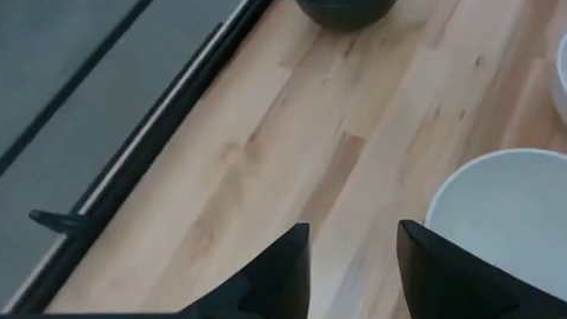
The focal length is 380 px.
**The point at (x=545, y=173) closer than the point at (x=295, y=148)?
1: No
2: Yes**
2

**Determine whether the point at (x=218, y=308) or the point at (x=372, y=213) is closer to the camera.
1: the point at (x=372, y=213)
2: the point at (x=218, y=308)**
2

**what's the real distance the point at (x=484, y=91) to the point at (x=545, y=173)
1: 177 millimeters
2: 1014 millimeters
3: 316 millimeters
4: 566 millimeters**
1

**I'd like to know the distance between the point at (x=484, y=175) and the point at (x=295, y=148).
1: 215 millimeters
2: 151 millimeters**
1

**Which is closer: the point at (x=484, y=175), the point at (x=484, y=91)?
1: the point at (x=484, y=91)
2: the point at (x=484, y=175)**
2

**The point at (x=26, y=126) closer than 4400 millimeters to the lens?
1: Yes
2: No**
1

